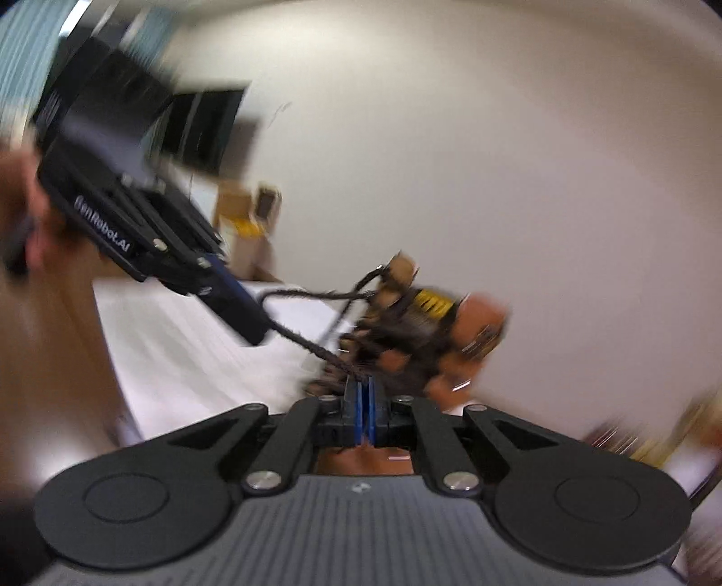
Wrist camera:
> Tell me the distance from the viewpoint to the spot at 194,179. I need it in m. No need to be exact.
That's 2.3 m.
> Length of the straight line joining the spot at 454,244 and the spot at 384,203 in m? No need to be exact.
~0.5 m
> Is the spot at 602,369 more remote from the camera than the spot at 384,203?
No
